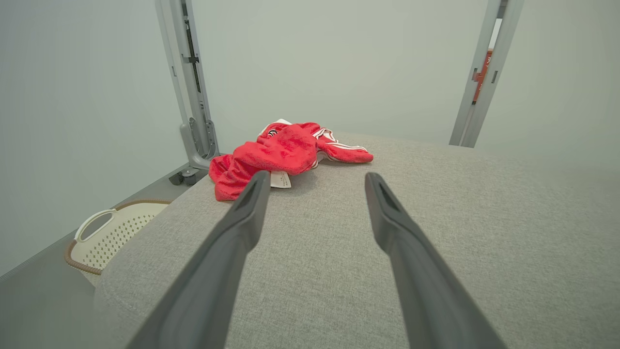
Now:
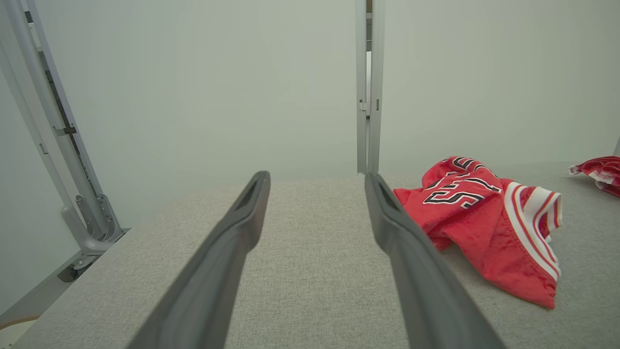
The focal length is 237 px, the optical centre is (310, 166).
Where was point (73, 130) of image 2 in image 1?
[197, 59]
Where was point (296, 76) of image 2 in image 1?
[410, 33]
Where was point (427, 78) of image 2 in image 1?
[565, 56]
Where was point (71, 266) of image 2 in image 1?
[180, 173]
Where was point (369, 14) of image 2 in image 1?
out of view
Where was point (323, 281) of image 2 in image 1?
[427, 220]
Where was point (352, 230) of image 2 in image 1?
[456, 188]
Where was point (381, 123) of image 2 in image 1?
[493, 99]
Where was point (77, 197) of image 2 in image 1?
[191, 118]
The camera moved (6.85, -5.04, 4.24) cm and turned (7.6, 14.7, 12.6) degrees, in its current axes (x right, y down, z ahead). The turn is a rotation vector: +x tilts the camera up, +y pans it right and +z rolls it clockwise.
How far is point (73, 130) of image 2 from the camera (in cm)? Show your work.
In image 1: (197, 59)
Lens distortion: too large to triangulate
Estimated depth ≈ 78.7 cm
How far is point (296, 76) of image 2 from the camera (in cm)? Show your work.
In image 1: (410, 33)
Lens distortion: small
Corrected for the turn = (410, 33) rotated by (-7.6, -14.7, -12.6) degrees = (317, 67)
Disparity in x = 317 - 296 = 21 px
Pixels from centre = 317 - 310 = 7 px
Depth = (focal length × move right - pixels from centre × move ahead) / disparity = (237 × 6.85 - 7 × 4.24) / 21 = (1623.45 - 29.68) / 21 = 1593.77 / 21 = 75.9 cm
